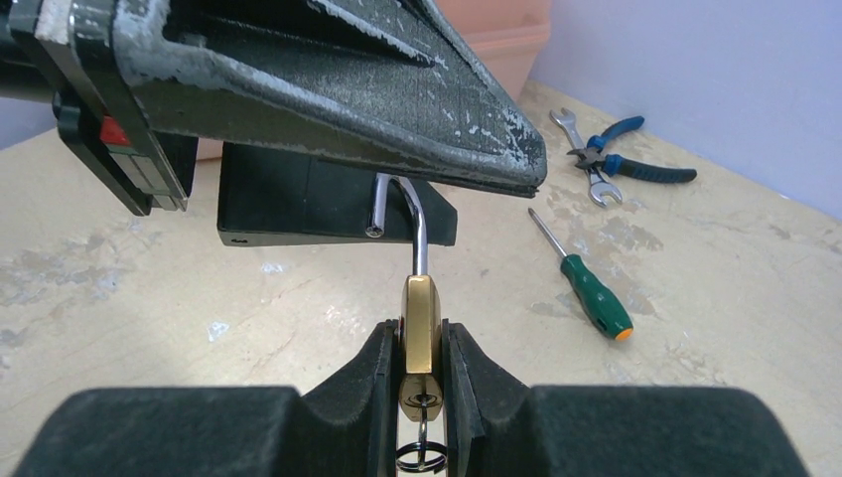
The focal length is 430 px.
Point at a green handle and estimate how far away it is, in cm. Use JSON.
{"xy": [606, 313], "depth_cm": 35.9}
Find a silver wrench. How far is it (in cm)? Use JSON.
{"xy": [604, 189], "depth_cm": 47.8}
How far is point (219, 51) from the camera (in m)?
0.078
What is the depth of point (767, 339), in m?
0.383
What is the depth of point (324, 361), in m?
0.337
